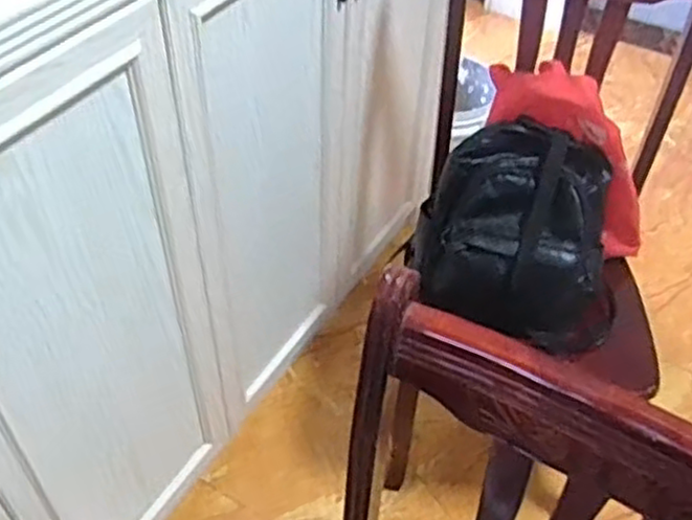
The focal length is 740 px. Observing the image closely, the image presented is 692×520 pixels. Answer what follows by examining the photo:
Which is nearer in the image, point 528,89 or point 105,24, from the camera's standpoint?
point 105,24

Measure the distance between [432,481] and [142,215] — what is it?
0.836 metres

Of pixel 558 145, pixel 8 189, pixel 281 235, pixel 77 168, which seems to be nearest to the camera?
pixel 8 189

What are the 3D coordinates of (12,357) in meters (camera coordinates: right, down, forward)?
(-0.369, 0.107, 0.819)

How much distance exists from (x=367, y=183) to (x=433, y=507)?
0.650 metres

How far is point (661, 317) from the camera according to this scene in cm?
173.9

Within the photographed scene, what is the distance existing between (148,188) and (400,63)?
2.229 feet

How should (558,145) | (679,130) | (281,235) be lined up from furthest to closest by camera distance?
(679,130), (281,235), (558,145)

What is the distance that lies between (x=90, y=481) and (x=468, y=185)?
0.701m

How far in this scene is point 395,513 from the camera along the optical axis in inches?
54.61

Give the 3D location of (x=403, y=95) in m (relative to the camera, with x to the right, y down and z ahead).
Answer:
(0.116, -0.331, 1.503)

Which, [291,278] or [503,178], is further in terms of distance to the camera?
[291,278]

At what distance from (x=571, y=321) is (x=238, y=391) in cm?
59.5

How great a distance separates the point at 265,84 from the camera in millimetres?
1039

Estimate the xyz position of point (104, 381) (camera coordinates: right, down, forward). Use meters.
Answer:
(-0.323, 0.162, 0.990)

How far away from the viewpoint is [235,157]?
1.043m

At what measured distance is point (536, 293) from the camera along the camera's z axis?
3.674 ft

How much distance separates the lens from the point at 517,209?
111.5 cm

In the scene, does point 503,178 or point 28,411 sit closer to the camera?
point 28,411

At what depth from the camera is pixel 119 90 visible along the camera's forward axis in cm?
81.3

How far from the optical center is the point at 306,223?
132.4 centimetres

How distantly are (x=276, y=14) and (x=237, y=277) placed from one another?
0.411m

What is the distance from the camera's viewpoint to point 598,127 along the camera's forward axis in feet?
3.542
